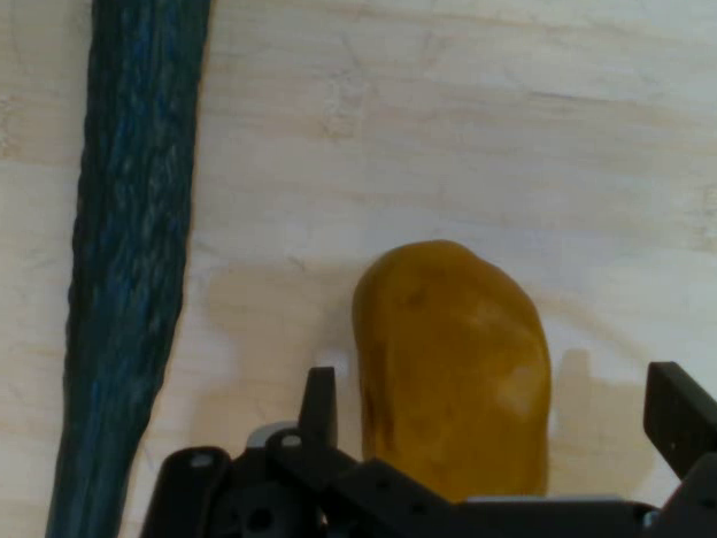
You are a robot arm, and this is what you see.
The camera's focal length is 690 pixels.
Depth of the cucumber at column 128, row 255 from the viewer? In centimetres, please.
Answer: 21.9 centimetres
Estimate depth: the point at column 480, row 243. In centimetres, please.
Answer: 24.8 centimetres
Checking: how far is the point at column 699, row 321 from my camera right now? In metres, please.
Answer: 0.245 metres
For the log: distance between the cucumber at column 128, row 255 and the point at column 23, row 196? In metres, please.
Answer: 0.065 metres
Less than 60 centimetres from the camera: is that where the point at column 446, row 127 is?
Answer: Yes
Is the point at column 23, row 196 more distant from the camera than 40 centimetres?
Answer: No
